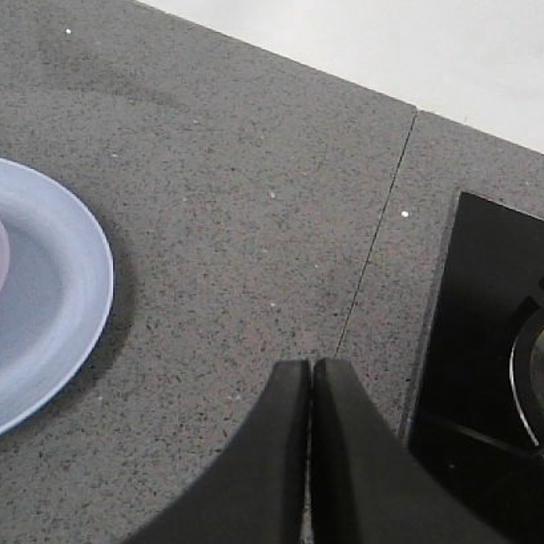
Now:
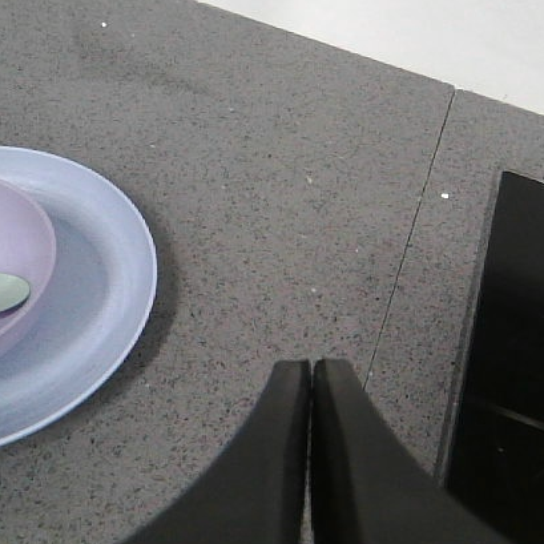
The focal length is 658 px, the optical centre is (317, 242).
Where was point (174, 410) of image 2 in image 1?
[127, 424]
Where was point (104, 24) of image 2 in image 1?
[69, 31]
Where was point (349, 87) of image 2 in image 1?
[313, 103]
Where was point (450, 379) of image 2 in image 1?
[404, 396]
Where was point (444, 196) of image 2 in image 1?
[404, 214]
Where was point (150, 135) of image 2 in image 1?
[112, 144]
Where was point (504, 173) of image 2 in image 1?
[463, 194]
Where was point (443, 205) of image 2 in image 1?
[403, 223]
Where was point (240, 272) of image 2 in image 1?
[199, 284]
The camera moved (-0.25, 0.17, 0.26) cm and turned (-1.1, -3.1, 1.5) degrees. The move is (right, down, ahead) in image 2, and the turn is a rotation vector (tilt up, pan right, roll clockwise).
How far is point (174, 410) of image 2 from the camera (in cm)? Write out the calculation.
In image 1: (127, 424)
Lens distortion: small
Without the rotation = (127, 424) rotated by (1.1, 3.1, -1.5) degrees = (170, 412)
Disparity in x = 170 - 174 = -4 px, too small to triangulate
Depth ≈ 38.2 cm
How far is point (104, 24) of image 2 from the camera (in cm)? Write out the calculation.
In image 1: (69, 31)
Lens distortion: small
Without the rotation = (69, 31) rotated by (1.1, 3.1, -1.5) degrees = (102, 27)
Disparity in y = 27 - 24 = 3 px, too small to triangulate
Depth ≈ 61.3 cm
